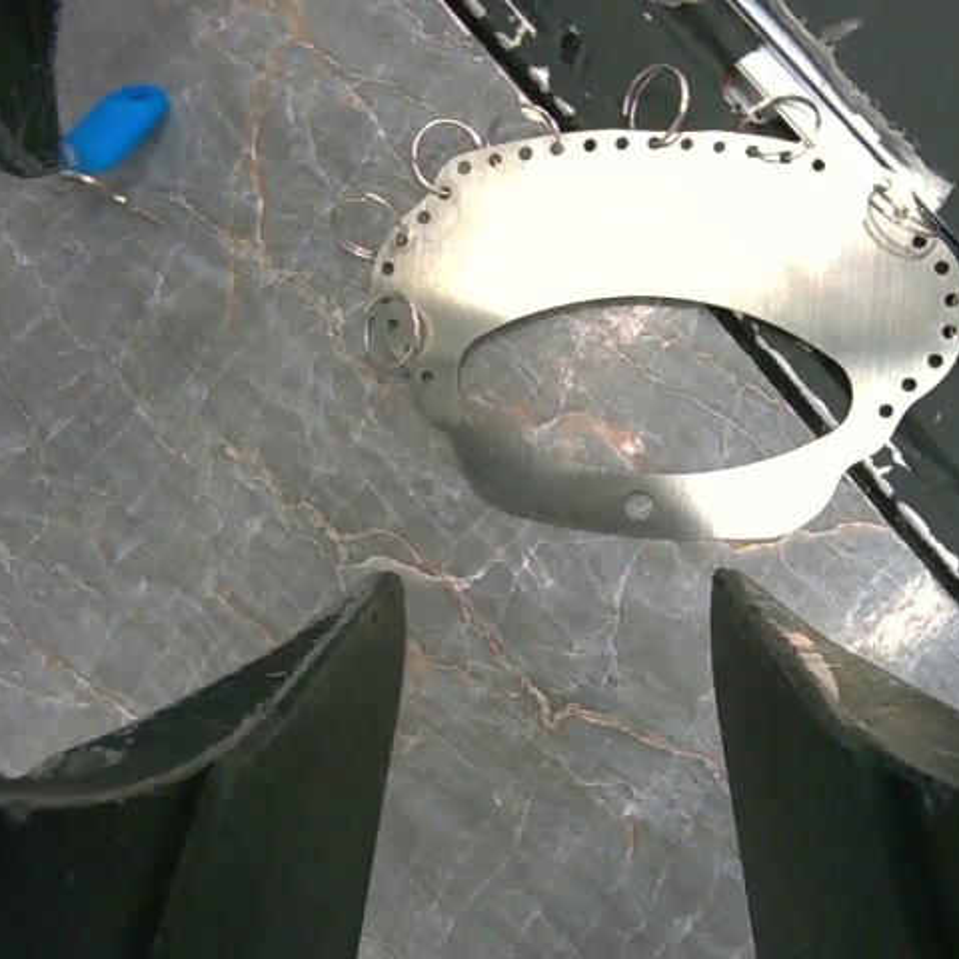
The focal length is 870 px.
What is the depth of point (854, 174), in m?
0.249
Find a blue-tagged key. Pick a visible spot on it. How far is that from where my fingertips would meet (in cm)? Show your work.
Where the fingertips would meet: pixel (555, 590), depth: about 14.9 cm
Blue-tagged key: pixel (126, 114), depth: about 27.6 cm
Forward = object depth - fingertip depth = 27.6 - 14.9 = 12.7 cm
Right of the fingertips: about -14.0 cm
Down from the fingertips: about -13.7 cm
Straight-line distance = sqrt(forward^2 + right^2 + down^2) = sqrt(12.7^2 + (-14.0)^2 + (-13.7)^2) = 23.3 cm
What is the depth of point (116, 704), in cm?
27.2
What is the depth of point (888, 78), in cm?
24.9
